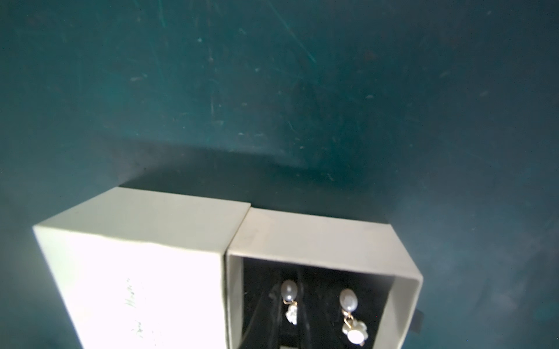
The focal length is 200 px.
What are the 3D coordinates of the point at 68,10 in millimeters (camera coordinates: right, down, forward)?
(-98, -68, 89)

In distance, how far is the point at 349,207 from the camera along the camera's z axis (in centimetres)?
10.2

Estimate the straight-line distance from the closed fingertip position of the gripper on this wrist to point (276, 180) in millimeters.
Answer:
47

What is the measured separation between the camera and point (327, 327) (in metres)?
0.065

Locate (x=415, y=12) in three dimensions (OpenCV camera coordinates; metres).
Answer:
(0.051, -0.057, 0.075)

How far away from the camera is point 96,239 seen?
0.077m

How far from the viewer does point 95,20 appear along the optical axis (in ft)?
0.293

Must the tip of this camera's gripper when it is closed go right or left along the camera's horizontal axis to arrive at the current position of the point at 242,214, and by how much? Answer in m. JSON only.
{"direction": "left", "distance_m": 0.021}

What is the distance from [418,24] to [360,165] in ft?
0.184

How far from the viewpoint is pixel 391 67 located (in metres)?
0.081

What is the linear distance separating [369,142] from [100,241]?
0.119 meters

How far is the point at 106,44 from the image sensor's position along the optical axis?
0.301ft

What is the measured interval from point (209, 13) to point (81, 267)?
0.112 m

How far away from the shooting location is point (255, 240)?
3.32 inches

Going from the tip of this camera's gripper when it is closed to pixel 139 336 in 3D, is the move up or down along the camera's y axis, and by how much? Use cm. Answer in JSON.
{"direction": "down", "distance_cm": 2.2}

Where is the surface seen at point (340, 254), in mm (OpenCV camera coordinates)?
(24, 32, 82)

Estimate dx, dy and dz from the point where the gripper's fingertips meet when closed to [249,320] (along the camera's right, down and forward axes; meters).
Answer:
(-0.012, -0.002, -0.026)

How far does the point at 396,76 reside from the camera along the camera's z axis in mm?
82

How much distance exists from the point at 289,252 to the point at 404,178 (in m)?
0.064

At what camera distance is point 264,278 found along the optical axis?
0.096 m

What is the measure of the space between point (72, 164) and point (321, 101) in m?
0.145

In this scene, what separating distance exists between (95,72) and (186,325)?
0.395 ft
